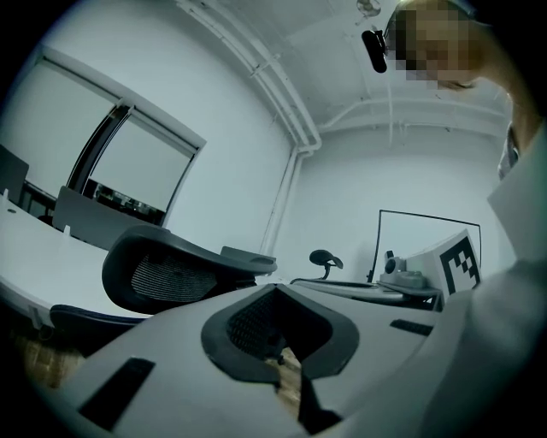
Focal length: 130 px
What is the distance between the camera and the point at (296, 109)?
About 1.40 m
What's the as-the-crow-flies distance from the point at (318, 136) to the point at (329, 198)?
About 0.92 m
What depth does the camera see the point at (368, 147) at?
About 1.58 m
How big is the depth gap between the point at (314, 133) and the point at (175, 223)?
About 0.75 m
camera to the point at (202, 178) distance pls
About 0.96 m
